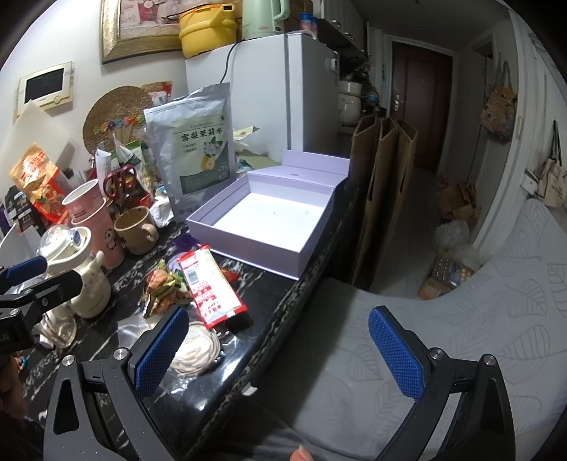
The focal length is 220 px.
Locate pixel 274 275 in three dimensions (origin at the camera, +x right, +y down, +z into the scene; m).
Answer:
(-0.007, 0.053, 0.346)

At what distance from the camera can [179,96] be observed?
0.679 meters

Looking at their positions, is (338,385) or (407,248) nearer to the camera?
(338,385)

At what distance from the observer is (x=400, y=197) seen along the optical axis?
70.9cm

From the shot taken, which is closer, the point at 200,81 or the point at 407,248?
the point at 200,81

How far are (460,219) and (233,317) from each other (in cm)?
175.6

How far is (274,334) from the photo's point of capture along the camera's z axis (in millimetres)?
277

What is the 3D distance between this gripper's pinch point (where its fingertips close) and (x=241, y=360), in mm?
165

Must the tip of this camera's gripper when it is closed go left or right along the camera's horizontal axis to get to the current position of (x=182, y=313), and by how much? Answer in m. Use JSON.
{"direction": "left", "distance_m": 0.051}

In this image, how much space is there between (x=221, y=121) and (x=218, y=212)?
20.3 centimetres

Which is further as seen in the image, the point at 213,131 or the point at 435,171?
the point at 435,171

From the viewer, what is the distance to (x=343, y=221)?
47.6 cm

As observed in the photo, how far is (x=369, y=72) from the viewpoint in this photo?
6.483 feet

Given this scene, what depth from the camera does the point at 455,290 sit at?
410 millimetres

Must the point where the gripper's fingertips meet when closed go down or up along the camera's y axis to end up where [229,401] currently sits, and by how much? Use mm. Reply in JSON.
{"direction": "down", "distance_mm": 155}

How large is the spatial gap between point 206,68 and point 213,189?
55.1cm

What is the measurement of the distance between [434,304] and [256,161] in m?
0.653

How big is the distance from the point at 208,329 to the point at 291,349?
0.320 m

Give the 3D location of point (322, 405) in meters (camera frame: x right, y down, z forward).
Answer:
(0.097, 0.367, 0.384)

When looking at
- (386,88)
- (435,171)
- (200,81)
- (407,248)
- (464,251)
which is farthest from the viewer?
(435,171)

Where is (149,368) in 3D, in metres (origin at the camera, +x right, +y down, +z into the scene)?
(-0.050, 0.049, 0.063)

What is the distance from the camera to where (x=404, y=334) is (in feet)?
0.249

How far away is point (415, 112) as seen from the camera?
230.6cm

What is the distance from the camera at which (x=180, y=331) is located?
0.316 ft

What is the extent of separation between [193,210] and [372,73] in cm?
292.4

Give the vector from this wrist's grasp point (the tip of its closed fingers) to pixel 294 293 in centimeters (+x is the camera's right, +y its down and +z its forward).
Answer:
(2.2, 4.0, 19.3)

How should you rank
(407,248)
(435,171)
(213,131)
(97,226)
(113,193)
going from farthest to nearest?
(435,171)
(407,248)
(213,131)
(113,193)
(97,226)
